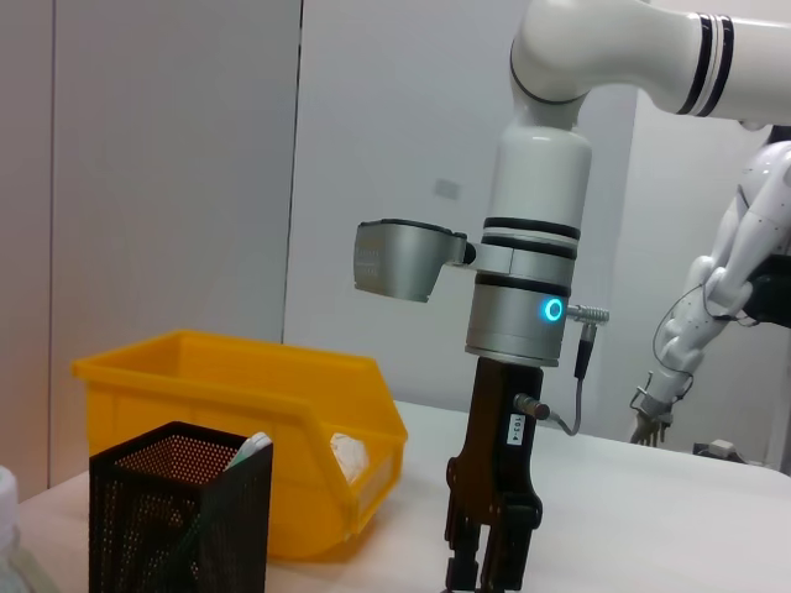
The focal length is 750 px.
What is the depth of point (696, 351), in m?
1.905
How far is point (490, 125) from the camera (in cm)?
87.7
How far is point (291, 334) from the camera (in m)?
0.986
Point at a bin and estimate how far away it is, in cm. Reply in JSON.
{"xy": [312, 487], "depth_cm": 50.2}
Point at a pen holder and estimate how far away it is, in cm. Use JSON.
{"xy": [179, 521], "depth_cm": 38.3}
